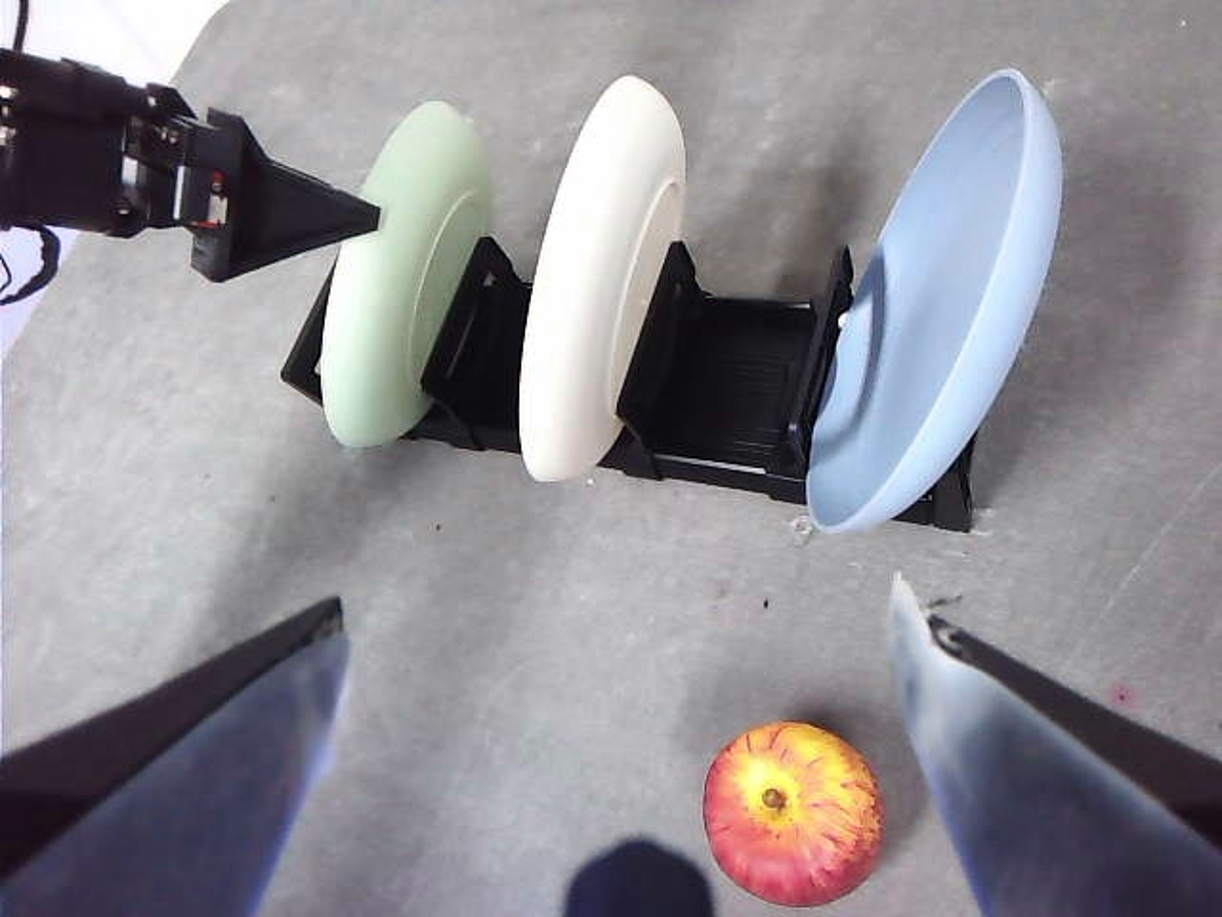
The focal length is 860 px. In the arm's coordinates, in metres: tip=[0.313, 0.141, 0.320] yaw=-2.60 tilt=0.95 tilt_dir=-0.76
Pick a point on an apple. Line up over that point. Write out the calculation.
Apple: at (791, 791)
Where the gripper would land: (846, 828)
Error right in the picture ≈ -0.020 m
Error up in the picture ≈ 0.014 m
Picture right, in the arm's axes = (cos(yaw), sin(yaw)) = (cos(-2.60), sin(-2.60)) = (-0.857, -0.516)
Picture up, in the arm's axes = (-sin(yaw), cos(yaw)) = (0.516, -0.857)
Move = error right · picture right + error up · picture up = -0.020 · (-0.857, -0.516) + 0.014 · (0.516, -0.857) = (0.024, -0.002) m
Goal = tip + move = (0.313, 0.141) + (0.024, -0.002) = (0.337, 0.139) m
Distance to move = √(0.024² + (-0.002)²) = 0.024 m
Lined up to begin with (within 0.02 m)? 0.024 ≥ 0.02, so no
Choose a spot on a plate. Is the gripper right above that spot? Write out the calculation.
Plate: at (948, 295)
Where the gripper would land: (846, 828)
Error right in the picture ≈ 0.076 m
Error up in the picture ≈ 0.214 m
Picture right, in the arm's axes = (cos(yaw), sin(yaw)) = (cos(-2.60), sin(-2.60)) = (-0.857, -0.516)
Picture up, in the arm's axes = (-sin(yaw), cos(yaw)) = (0.516, -0.857)
Move = error right · picture right + error up · picture up = 0.076 · (-0.857, -0.516) + 0.214 · (0.516, -0.857) = (0.045, -0.223) m
Goal = tip + move = (0.313, 0.141) + (0.045, -0.223) = (0.358, -0.082) m
Distance to move = √(0.045² + (-0.223)²) = 0.227 m
Lined up (within 0.02 m)? 0.227 ≥ 0.02, so no
